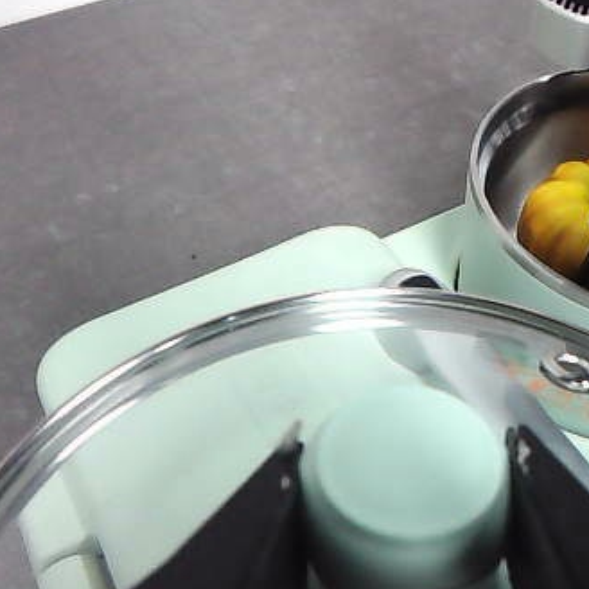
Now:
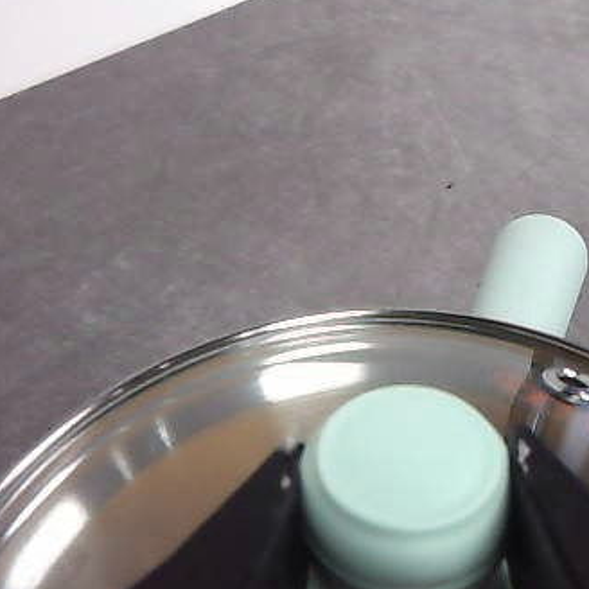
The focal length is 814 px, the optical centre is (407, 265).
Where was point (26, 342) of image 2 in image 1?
[419, 80]
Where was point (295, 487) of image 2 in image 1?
on the gripper
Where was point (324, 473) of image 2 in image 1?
moved
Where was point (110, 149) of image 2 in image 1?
out of view
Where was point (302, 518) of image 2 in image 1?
on the gripper
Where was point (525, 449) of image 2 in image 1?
on the gripper
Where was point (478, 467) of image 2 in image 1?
moved
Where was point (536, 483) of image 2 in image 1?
on the gripper
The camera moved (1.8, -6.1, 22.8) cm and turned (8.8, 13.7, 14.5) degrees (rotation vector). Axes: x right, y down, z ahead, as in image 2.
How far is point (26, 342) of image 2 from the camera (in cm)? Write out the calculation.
Match in image 1: (419, 80)
Lens distortion: small
Corrected for the turn = (419, 80) rotated by (-8.8, -13.7, -14.5) degrees = (193, 231)
Parallax in x = 193 - 26 = 167 px
Pixels from centre = 193 - 407 = -214 px
Depth = (focal length × move right - pixels from centre × move ahead) / parallax = (814 × 1.8 - (-214) × 22.8) / 167 = (1465.2 - (-4879.2)) / 167 = 6344.4 / 167 = 38.0 cm
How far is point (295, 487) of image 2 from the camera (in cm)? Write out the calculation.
Match in image 1: it moves with the camera, so can't triangulate
Depth by eye ≈ 10.3 cm
